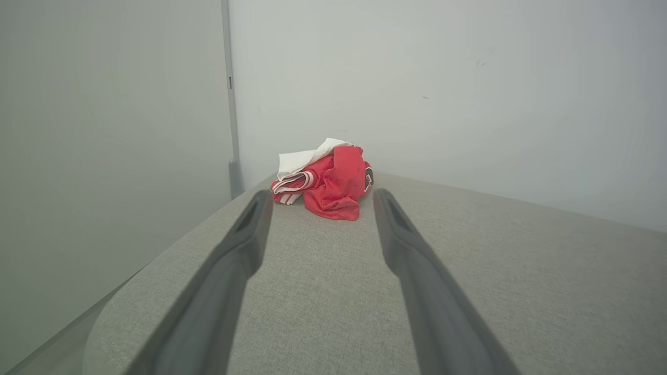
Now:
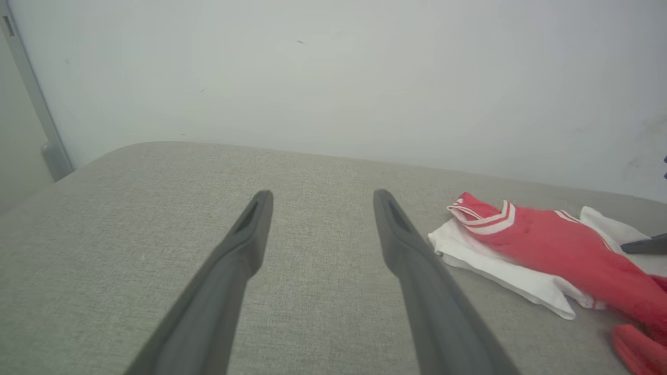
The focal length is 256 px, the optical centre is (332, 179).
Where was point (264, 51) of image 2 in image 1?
[395, 104]
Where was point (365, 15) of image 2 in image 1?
[480, 78]
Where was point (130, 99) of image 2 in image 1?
[293, 133]
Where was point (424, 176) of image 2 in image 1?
[529, 206]
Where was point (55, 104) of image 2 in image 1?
[243, 133]
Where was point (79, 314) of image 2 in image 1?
[316, 241]
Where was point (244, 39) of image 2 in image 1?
[382, 96]
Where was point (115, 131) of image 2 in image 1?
[277, 154]
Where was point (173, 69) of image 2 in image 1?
[327, 115]
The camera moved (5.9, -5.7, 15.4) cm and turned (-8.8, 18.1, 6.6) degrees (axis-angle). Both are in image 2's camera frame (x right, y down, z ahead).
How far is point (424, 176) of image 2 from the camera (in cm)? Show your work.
In image 1: (529, 206)
Lens distortion: small
Corrected for the turn = (529, 206) rotated by (8.8, -18.1, -6.6) degrees = (422, 150)
Parallax in y = 150 - 176 = -26 px
Pixels from centre = 150 - 179 = -29 px
Depth = (focal length · move down - pixels from centre · move ahead) / parallax = (256 · (-5.7) - (-29) · 15.4) / (-26) = (-1459.2 - (-446.6)) / (-26) = -1012.6 / (-26) = 38.9 cm
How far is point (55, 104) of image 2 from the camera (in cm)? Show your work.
In image 1: (243, 133)
Lens distortion: too large to triangulate
Estimated depth ≈ 56.3 cm
